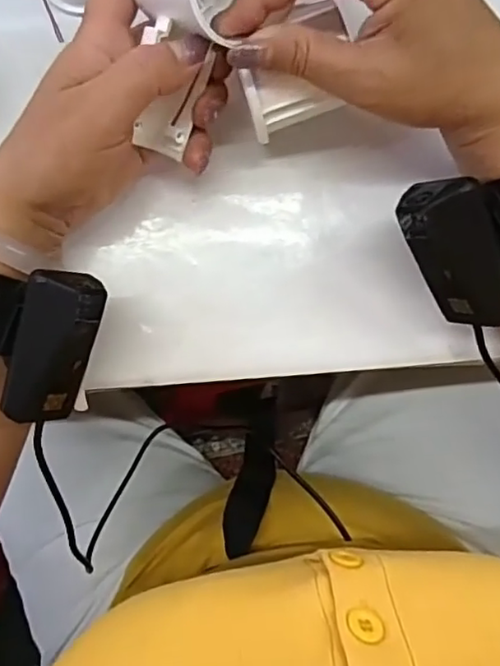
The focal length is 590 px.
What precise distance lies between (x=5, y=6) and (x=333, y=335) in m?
0.270

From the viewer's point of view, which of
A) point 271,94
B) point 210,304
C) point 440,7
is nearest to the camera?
point 440,7

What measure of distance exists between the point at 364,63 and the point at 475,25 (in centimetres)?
4.4

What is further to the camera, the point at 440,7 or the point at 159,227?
the point at 159,227

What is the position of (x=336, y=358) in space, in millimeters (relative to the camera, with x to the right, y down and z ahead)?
(46, 13, 333)

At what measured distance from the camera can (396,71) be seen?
0.237m

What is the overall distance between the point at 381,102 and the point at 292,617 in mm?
208

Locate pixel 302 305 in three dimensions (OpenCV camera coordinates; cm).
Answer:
(2.8, -1.6, 32.9)

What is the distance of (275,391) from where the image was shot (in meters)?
0.843

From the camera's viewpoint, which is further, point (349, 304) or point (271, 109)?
point (349, 304)

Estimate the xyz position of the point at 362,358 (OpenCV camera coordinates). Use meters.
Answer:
(0.060, 0.013, 0.334)

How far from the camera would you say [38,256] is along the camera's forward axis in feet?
0.863

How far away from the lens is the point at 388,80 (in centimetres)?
23.9

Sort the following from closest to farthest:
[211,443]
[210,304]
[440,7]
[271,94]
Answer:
[440,7]
[271,94]
[210,304]
[211,443]

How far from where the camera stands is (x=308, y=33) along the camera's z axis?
0.237 meters

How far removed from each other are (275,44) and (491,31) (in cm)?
8.6

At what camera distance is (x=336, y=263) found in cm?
33.0

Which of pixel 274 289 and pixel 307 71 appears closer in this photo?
pixel 307 71

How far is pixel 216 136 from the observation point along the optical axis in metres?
0.321

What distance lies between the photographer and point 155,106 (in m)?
0.267

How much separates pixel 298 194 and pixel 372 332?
0.282 feet

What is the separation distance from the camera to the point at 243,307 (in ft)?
1.061

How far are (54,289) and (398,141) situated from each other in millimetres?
197
